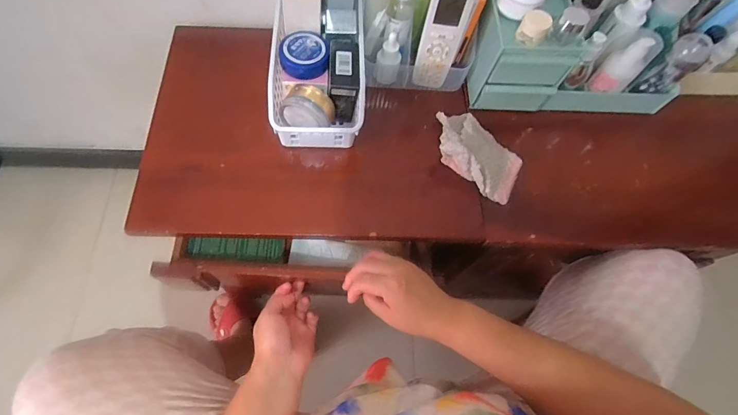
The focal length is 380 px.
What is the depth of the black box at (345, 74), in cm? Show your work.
Endpoints: (343, 35), (343, 124)
Actual size ≈ 12.4 cm
Apparent size = 124 − 35 = 89 px
Distance from the camera = focal length × actual size / apparent size = 380 × 12.4 / 89 = 52.9 cm
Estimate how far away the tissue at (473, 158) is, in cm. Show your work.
Endpoints: (435, 116), (513, 187)
Actual size ≈ 14.5 cm
Apparent size = √((513 − 435)² + (187 − 116)²) = 105 px
Distance from the camera = focal length × actual size / apparent size = 380 × 14.5 / 105 = 52.5 cm
